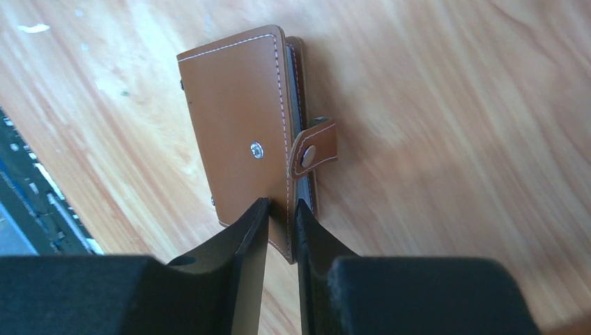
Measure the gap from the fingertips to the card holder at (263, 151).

Looks like 2.8 centimeters.

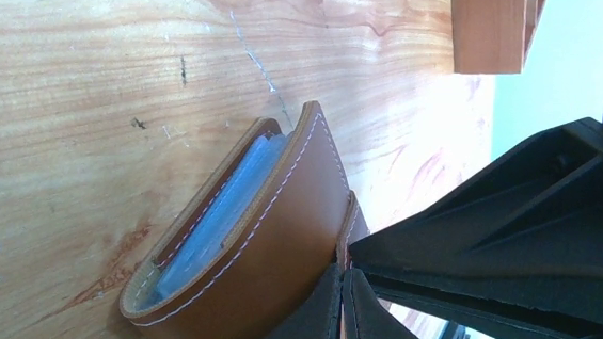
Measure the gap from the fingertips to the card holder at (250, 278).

Looks like 4.7 centimeters.

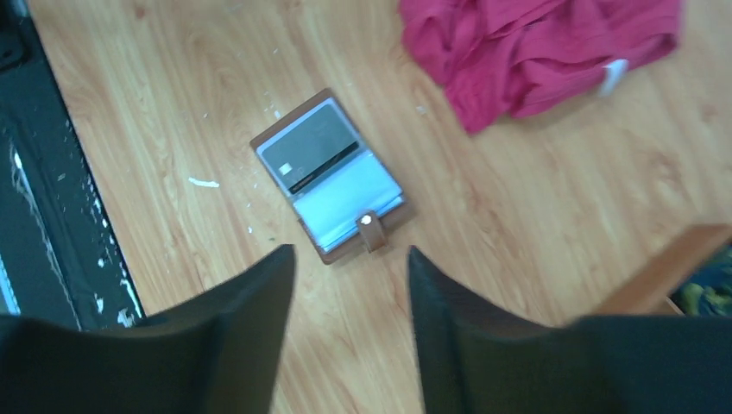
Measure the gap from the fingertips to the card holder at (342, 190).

Looks like 22.3 centimeters.

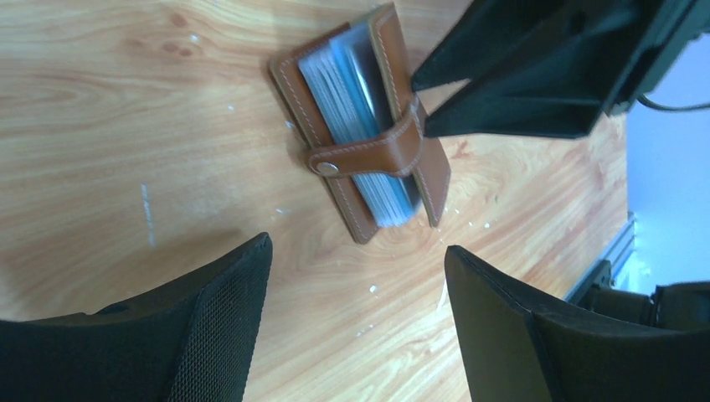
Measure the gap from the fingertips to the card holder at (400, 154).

Looks like 4.3 centimeters.

